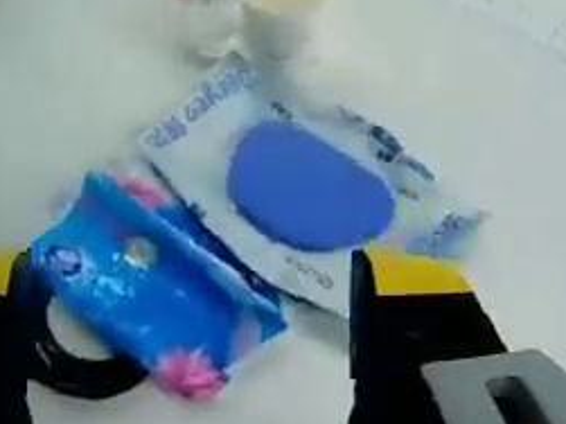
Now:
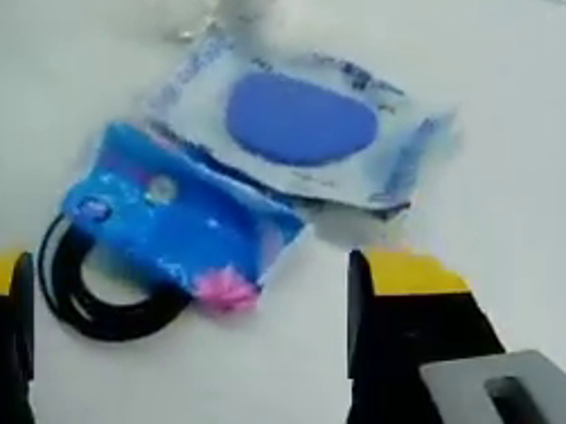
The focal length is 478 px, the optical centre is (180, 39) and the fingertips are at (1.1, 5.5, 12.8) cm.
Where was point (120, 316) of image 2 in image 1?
[80, 373]
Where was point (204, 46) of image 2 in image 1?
[221, 76]
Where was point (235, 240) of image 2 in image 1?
[211, 322]
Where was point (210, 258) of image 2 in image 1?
[183, 335]
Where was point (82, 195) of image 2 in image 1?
[51, 243]
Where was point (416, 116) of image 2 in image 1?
[439, 208]
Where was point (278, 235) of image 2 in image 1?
[256, 329]
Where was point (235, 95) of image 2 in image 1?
[244, 146]
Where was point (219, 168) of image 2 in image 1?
[207, 239]
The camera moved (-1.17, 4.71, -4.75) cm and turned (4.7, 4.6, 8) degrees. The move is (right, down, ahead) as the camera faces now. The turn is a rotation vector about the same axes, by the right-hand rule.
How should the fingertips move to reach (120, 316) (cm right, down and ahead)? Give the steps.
Same point in image 1: (80, 373)
Lens distortion: too large to triangulate
Estimated depth ≈ 24.0 cm
Right of the camera ≈ -3.4 cm
Down from the camera ≈ 16.0 cm
From the fingertips = (right, down, depth) - fingertips = (-3.4, 16.0, 24.0) - (1.1, 5.5, 12.8) = (-4.5, 10.5, 11.2) cm
Between the fingers? no
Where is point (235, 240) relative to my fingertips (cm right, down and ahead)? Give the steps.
Same point in image 1: (211, 322)
Lens distortion: too large to triangulate
Estimated depth ≈ 25.2 cm
Right of the camera ≈ 3.1 cm
Down from the camera ≈ 11.3 cm
From the fingertips = (right, down, depth) - fingertips = (3.1, 11.3, 25.2) - (1.1, 5.5, 12.8) = (2.0, 5.8, 12.4) cm
Between the fingers? no
